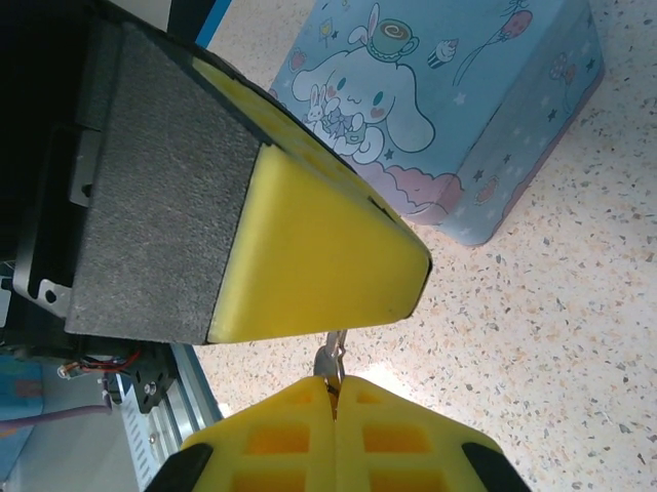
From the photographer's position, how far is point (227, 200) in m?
0.063

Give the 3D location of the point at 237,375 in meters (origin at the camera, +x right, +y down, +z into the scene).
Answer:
(-0.082, 0.112, 0.357)

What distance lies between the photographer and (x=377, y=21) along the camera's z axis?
0.757ft

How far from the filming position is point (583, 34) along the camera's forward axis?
0.595 feet

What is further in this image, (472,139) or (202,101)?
(472,139)

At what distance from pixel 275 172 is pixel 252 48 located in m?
0.485

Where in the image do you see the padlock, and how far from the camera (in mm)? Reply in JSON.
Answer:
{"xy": [331, 359], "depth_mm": 95}

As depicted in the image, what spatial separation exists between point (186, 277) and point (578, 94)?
0.737ft

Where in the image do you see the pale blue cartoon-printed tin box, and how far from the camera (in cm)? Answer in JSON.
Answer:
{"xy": [452, 114], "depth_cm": 18.4}

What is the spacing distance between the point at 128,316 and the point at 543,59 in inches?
7.44

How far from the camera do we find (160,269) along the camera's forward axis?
0.223ft

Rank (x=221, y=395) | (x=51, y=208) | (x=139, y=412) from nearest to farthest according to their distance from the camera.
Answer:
(x=51, y=208)
(x=221, y=395)
(x=139, y=412)

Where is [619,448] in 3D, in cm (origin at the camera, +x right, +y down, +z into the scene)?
(12.8, 8.8, 17.6)

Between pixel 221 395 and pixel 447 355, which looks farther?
pixel 221 395

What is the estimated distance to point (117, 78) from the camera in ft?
0.219

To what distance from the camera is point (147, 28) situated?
0.069 metres

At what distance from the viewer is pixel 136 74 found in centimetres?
6.5

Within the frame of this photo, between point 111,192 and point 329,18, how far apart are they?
0.243m

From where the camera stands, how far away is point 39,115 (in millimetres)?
79
